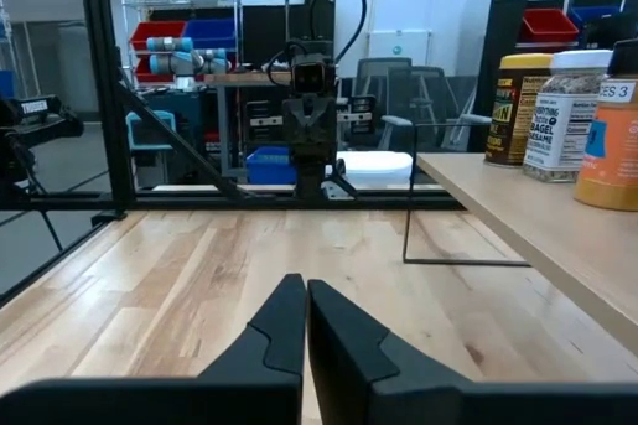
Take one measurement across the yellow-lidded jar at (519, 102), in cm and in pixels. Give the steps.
Actual size: about 10.7 cm
Endpoints: (508, 165), (528, 53)
Size in pixels = sqrt((528 - 508)^2 + (165 - 53)^2) = 114 px
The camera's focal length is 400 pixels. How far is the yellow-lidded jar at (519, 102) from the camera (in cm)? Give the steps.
Depth = focal length * actual size / size in pixels = 400 * 10.7 / 114 = 37.5 cm
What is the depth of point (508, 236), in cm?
26.0
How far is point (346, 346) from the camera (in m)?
0.07
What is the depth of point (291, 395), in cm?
3.5
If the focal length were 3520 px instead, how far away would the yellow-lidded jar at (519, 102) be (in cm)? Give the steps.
Depth = focal length * actual size / size in pixels = 3520 * 10.7 / 114 = 330.4 cm
